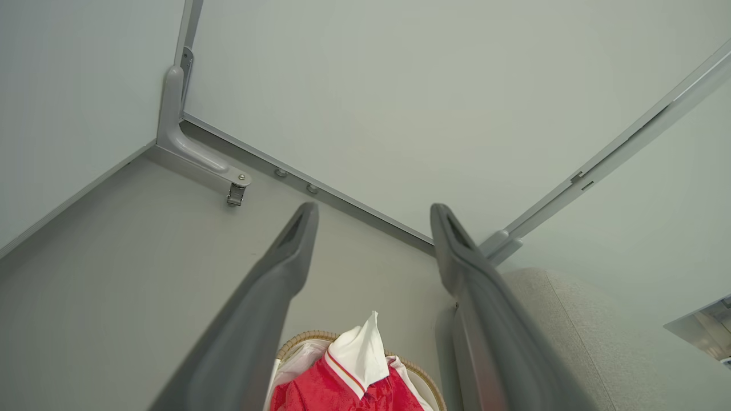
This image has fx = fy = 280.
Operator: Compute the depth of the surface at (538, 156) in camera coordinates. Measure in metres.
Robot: 0.707 m.
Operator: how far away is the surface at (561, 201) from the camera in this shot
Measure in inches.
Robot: 31.0 in.
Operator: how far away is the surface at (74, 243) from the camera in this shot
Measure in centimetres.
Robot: 44.4 cm.
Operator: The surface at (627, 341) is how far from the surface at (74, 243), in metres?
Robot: 0.997 m.
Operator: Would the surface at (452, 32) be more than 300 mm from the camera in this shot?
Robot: Yes.
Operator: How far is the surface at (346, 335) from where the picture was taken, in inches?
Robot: 16.6 in.
